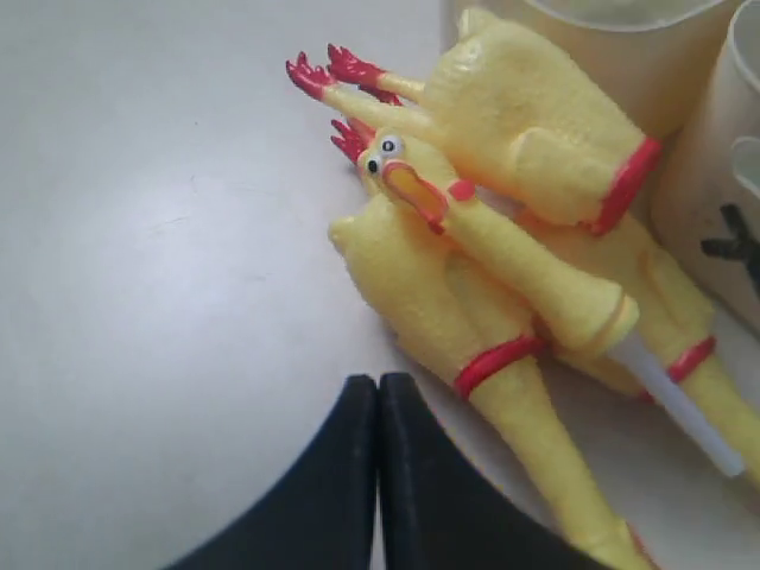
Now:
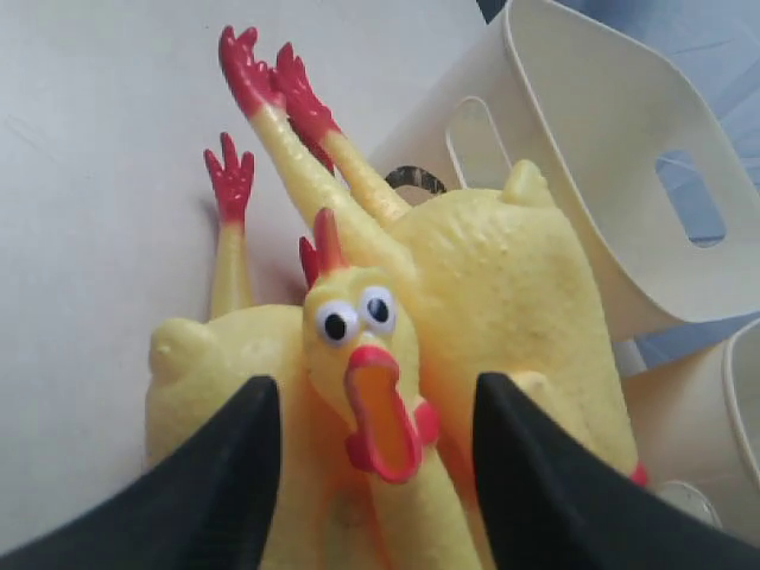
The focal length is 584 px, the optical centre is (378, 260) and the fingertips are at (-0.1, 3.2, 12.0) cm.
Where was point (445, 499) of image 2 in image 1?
[494, 223]
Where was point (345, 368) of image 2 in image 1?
[383, 180]
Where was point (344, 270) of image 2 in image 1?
[374, 139]
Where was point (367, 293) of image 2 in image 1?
[382, 142]
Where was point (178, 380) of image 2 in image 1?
[347, 247]
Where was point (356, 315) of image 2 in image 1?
[379, 155]
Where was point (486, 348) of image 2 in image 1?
[487, 133]
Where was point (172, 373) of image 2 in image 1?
[343, 245]
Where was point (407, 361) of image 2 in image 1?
[433, 165]
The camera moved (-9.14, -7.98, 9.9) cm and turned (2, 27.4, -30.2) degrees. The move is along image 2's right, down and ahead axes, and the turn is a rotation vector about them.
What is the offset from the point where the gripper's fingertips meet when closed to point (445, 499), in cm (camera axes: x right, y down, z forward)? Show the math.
Match in image 1: (494, 223)
Lens distortion: small
With the camera's turn undone = (494, 223) rotated by (-2, -27.4, 30.2) degrees = (220, 233)
Parallax in y = 233 - 499 = -266 px
Pixels from centre = 233 - 260 = -27 px
Depth = (focal length × move down - pixels from centre × move ahead) / parallax = (584 × (-7.98) - (-27) × 9.9) / (-266) = (-4660.32 - (-267.3)) / (-266) = -4393.02 / (-266) = 16.5 cm
Right of the camera = (x - centre x) × depth / focal length = (445 - 378) × 16.5 / 584 = 1.9 cm
Down from the camera = (y - centre y) × depth / focal length = (499 - 260) × 16.5 / 584 = 6.8 cm
Offset = (right, down, depth) - fingertips = (1.9, 6.8, 16.5) - (-0.1, 3.2, 12.0) = (2.0, 3.6, 4.5) cm
Between the fingers? no
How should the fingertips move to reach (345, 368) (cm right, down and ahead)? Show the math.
Match in image 1: (383, 180)
Lens distortion: small
With the camera's turn undone = (383, 180) rotated by (-2, -27.4, 30.2) degrees = (138, 130)
Parallax in y = 130 - 368 = -238 px
Pixels from centre = 130 - 260 = -130 px
Depth = (focal length × move down - pixels from centre × move ahead) / parallax = (584 × (-7.98) - (-130) × 9.9) / (-238) = (-4660.32 - (-1287)) / (-238) = -3373.32 / (-238) = 14.2 cm
Right of the camera = (x - centre x) × depth / focal length = (345 - 378) × 14.2 / 584 = -0.8 cm
Down from the camera = (y - centre y) × depth / focal length = (368 - 260) × 14.2 / 584 = 2.6 cm
Offset = (right, down, depth) - fingertips = (-0.8, 2.6, 14.2) - (-0.1, 3.2, 12.0) = (-0.7, -0.6, 2.2) cm
Between the fingers? no
